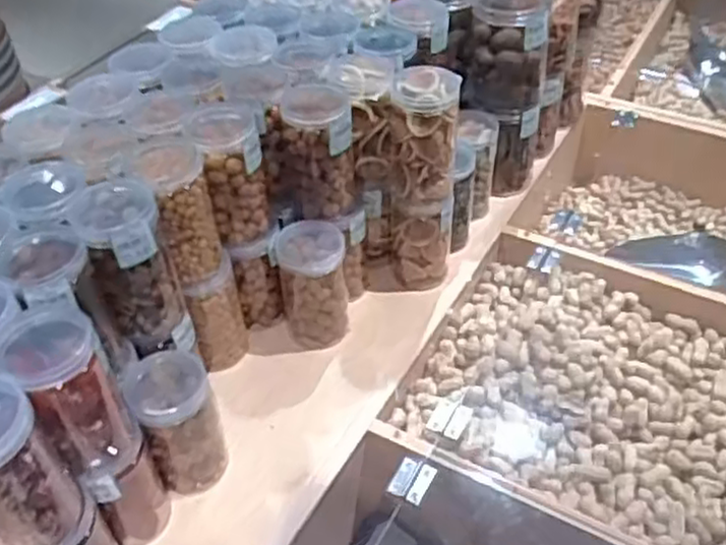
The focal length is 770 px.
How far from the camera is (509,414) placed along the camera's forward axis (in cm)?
78.1

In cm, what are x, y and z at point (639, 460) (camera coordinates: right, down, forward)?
(28.2, 19.2, 78.3)

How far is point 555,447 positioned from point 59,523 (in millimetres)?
487

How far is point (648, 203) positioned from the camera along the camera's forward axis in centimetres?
116.3

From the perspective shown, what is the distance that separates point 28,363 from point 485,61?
23.24 inches

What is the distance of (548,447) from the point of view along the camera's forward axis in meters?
0.793

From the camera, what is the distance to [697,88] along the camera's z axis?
1.348 meters

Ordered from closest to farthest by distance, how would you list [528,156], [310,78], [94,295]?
[94,295] → [310,78] → [528,156]

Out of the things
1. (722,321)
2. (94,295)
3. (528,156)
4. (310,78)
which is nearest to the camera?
(94,295)

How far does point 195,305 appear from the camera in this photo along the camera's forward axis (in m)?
0.724

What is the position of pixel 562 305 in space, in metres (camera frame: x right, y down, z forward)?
(0.228, 0.038, 0.876)

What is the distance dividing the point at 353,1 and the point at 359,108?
0.197 m

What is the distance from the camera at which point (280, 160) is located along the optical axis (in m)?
0.769

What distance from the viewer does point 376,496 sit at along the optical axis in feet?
2.742

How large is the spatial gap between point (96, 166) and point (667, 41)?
113.2 cm

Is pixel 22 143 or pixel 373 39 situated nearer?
pixel 22 143

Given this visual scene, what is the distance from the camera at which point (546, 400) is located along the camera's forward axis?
80.4 cm

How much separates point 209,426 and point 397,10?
0.489 metres

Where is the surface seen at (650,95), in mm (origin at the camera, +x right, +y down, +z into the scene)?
(470, -290, 1254)

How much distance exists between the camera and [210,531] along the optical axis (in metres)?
0.655

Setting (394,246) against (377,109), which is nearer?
(377,109)

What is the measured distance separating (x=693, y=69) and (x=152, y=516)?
1200 millimetres

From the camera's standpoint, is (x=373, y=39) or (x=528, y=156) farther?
(x=528, y=156)
